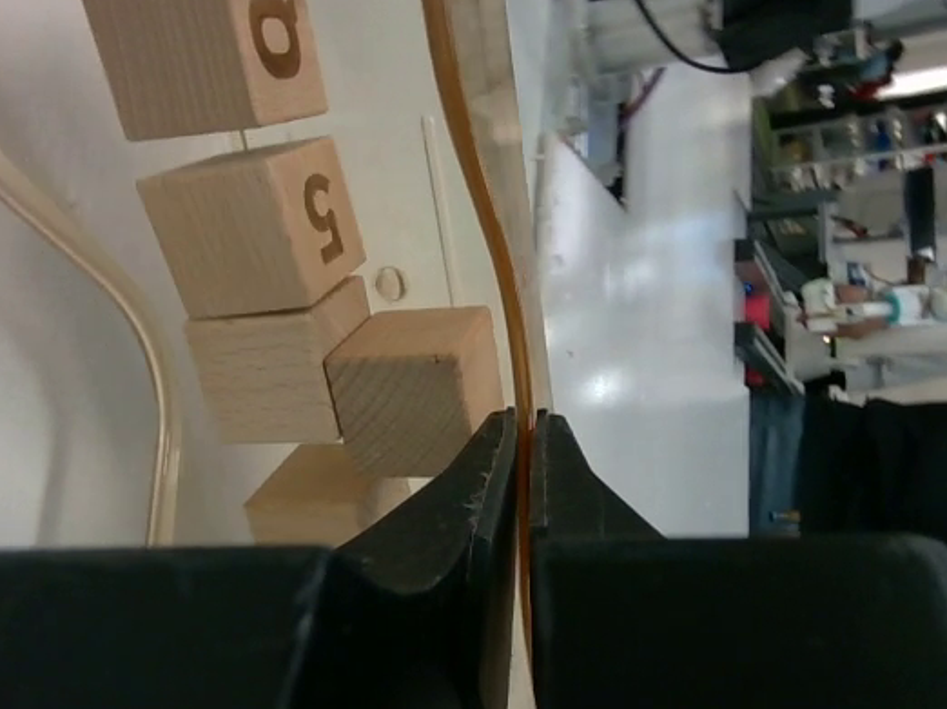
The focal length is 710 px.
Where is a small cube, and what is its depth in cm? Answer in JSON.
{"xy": [316, 501], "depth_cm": 16.0}
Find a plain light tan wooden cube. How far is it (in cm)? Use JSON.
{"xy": [202, 35], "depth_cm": 12.1}
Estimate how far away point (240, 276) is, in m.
0.136
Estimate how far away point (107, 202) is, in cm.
17.5
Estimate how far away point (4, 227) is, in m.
0.154
